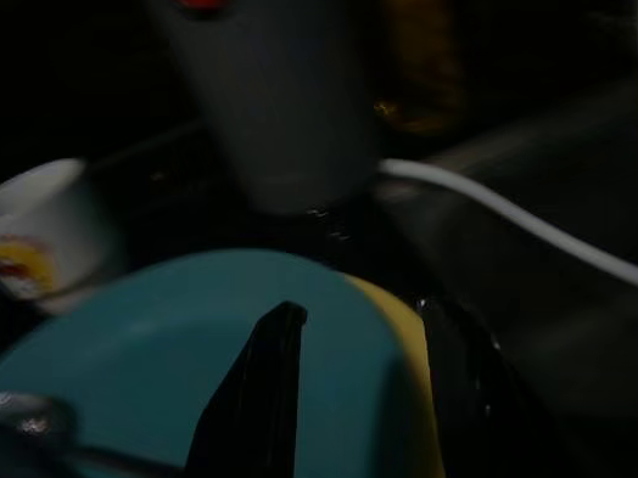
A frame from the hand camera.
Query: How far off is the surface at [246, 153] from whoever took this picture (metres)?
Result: 0.328 meters.
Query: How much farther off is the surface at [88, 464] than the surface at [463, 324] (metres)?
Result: 0.120 meters.
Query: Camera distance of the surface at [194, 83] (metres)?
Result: That's 0.307 meters.
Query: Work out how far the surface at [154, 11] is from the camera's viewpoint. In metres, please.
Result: The camera is 0.279 meters from the surface at [154, 11].
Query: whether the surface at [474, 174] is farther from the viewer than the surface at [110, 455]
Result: Yes.
